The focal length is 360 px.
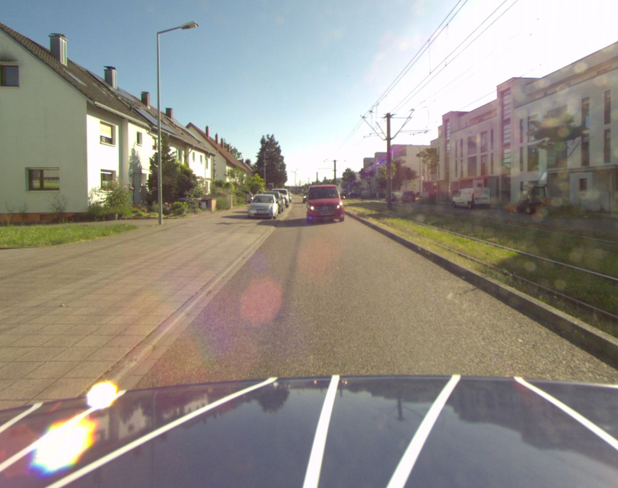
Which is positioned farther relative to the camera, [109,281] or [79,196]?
[79,196]

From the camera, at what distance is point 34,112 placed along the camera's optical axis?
62.5ft

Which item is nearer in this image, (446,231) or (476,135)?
(446,231)

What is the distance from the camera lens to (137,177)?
80.8 feet

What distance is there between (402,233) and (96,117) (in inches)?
718

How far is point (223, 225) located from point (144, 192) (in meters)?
11.6

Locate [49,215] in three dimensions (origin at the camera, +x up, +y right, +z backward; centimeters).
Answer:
(167, -1363, -2004)

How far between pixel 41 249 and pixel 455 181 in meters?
50.0

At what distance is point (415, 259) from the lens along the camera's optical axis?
311 inches

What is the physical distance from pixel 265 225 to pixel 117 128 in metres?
12.3

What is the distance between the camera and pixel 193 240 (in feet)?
39.5

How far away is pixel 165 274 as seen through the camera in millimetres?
7598

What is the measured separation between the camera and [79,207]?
65.2ft

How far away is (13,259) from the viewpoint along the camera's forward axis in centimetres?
898

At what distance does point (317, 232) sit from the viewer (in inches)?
569

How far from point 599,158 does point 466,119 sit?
2558cm

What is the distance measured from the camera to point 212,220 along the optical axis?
19.4 m

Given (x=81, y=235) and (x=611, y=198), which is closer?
(x=81, y=235)

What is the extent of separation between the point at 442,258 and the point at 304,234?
7103mm

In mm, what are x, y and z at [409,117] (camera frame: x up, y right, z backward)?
(9087, 7309, -24070)

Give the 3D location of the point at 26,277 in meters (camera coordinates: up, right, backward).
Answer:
(-0.57, -5.23, -7.26)

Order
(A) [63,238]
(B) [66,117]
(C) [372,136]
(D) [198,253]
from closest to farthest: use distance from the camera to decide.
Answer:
1. (D) [198,253]
2. (A) [63,238]
3. (B) [66,117]
4. (C) [372,136]

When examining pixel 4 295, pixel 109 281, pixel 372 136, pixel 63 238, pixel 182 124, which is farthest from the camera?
pixel 182 124
